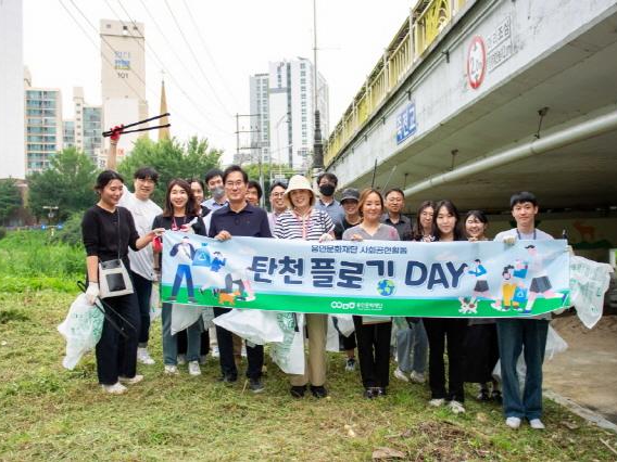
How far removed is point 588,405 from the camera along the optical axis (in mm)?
5320

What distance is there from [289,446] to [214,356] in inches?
88.9

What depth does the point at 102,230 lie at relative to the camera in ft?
14.6

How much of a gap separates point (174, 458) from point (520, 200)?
2.93 m

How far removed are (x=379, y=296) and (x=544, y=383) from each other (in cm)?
292

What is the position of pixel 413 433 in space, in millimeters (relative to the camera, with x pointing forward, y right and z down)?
(3735, 699, 1350)

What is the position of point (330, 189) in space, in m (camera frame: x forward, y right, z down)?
(5.82, 0.23, -0.43)

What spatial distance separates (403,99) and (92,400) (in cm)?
680

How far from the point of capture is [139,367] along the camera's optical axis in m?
5.27

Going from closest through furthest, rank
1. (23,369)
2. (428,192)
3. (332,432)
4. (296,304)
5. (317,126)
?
(332,432)
(296,304)
(23,369)
(428,192)
(317,126)

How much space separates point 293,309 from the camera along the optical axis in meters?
4.48

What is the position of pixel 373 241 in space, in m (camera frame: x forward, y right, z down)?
(4.46, 0.51, 0.08)

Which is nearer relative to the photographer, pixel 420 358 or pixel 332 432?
pixel 332 432

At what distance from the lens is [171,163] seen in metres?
41.4

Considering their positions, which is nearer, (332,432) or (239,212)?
(332,432)

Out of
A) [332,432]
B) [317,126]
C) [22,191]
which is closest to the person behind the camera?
[332,432]

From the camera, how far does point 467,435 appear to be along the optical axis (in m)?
3.73

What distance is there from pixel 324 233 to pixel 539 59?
2.43 metres

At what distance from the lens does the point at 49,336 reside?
680 centimetres

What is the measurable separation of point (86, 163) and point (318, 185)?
6019 centimetres

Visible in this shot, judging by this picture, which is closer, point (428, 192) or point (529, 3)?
point (529, 3)

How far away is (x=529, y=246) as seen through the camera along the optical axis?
4.24 m

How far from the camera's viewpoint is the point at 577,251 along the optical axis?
1558 cm
